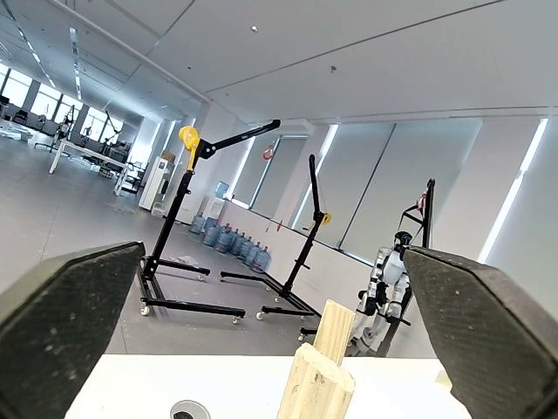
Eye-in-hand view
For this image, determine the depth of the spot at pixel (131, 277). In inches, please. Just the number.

3.5

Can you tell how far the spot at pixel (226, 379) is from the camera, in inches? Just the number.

18.2

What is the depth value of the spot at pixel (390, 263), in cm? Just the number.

208.6

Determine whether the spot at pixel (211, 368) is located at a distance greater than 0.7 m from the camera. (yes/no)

No

